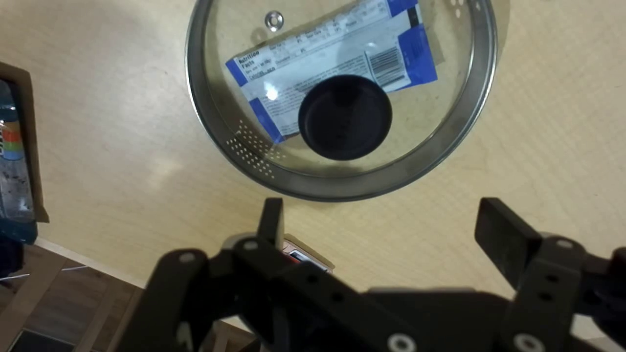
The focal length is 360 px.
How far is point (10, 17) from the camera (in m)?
0.247
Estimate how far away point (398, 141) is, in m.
0.310
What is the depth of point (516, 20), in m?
0.252
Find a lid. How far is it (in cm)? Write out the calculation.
Position in the image: (401, 43)
Edges: (193, 100), (484, 100)
Size in pixels = 484 - 193 = 291 px
Actual size: about 21.8 cm
Distance from the camera = focal length * actual size / size in pixels = 360 * 21.8 / 291 = 27.0 cm
